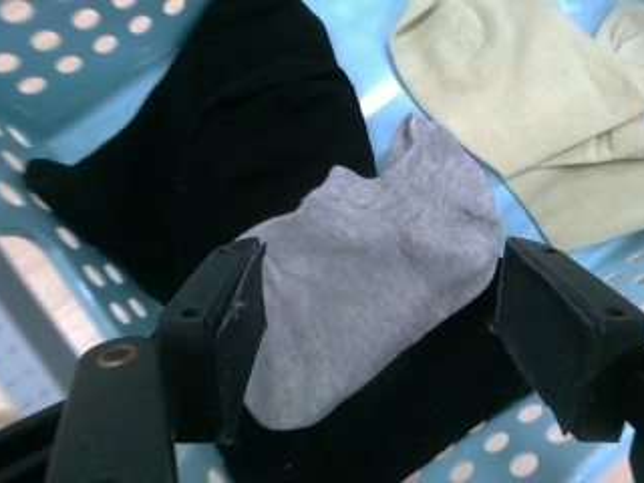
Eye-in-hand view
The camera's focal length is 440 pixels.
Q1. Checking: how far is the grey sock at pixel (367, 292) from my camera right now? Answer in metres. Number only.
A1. 0.180

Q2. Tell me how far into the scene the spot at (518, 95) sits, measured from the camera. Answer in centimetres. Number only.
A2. 19.6

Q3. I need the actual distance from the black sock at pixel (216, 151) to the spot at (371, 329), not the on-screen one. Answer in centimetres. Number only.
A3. 9.3

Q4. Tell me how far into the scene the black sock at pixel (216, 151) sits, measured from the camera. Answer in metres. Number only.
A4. 0.172

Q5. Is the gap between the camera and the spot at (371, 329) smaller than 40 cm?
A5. yes

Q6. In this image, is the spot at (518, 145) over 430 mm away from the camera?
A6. no

